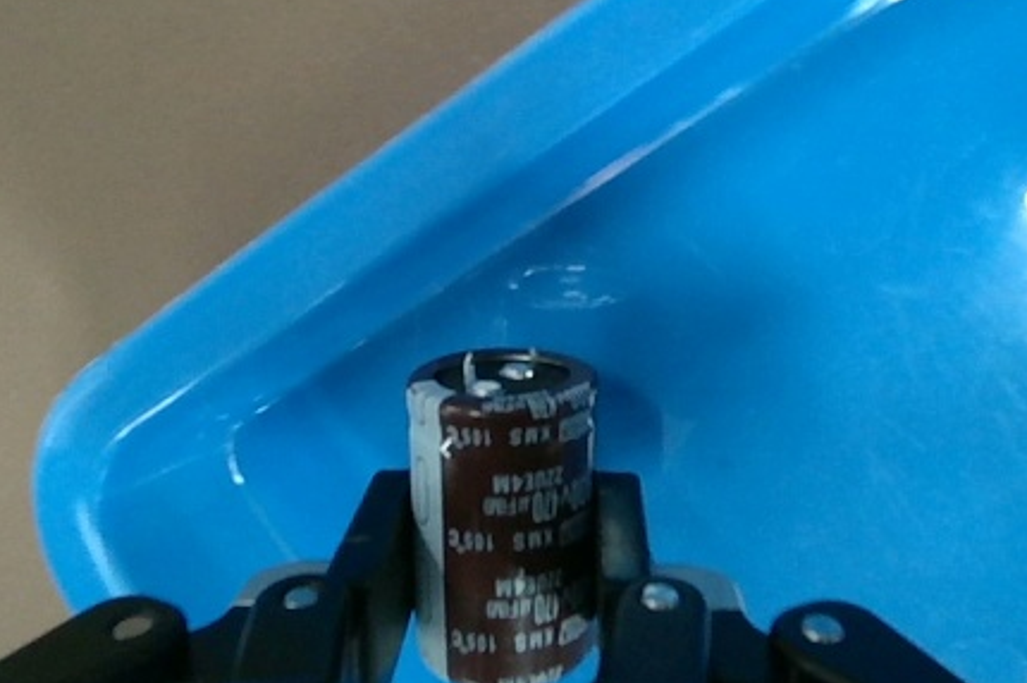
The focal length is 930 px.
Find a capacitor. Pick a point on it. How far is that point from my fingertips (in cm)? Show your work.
Where the fingertips would meet: at (503, 558), depth ≈ 16.4 cm
Capacitor: at (502, 524), depth ≈ 13.5 cm
Ahead = object depth - fingertip depth = 13.5 - 16.4 = -2.9 cm
Right of the fingertips ≈ 0.2 cm
Down from the fingertips ≈ -1.6 cm
Straight-line distance = √(ahead² + right² + down²) = √((-2.9)² + 0.2² + (-1.6)²) = 3.3 cm
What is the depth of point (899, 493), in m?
0.162
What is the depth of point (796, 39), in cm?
14.7
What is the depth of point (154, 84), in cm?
18.0
